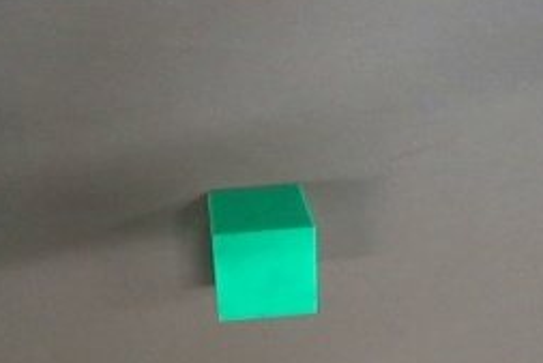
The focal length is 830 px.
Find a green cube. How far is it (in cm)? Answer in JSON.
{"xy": [262, 226], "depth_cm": 28.4}
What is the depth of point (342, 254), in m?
0.322
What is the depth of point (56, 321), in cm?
32.9
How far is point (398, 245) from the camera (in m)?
0.322
